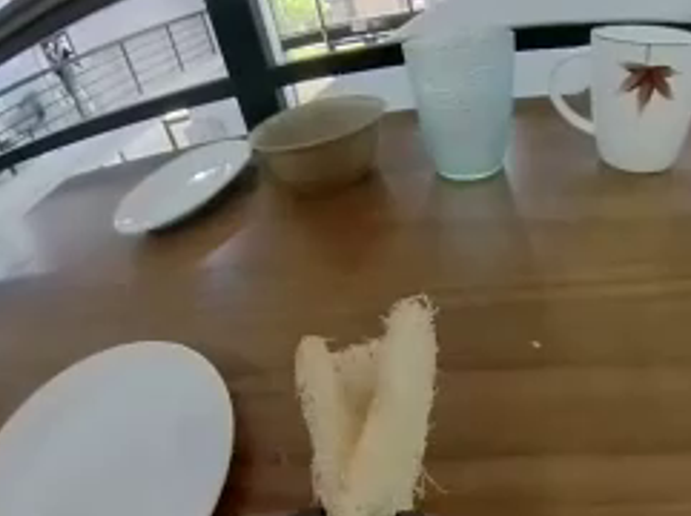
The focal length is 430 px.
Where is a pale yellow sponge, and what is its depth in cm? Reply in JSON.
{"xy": [368, 394], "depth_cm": 11.9}
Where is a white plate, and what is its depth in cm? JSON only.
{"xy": [113, 457], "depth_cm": 17.8}
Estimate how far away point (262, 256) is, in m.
0.288
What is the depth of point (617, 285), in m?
0.206
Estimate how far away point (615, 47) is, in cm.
23.5
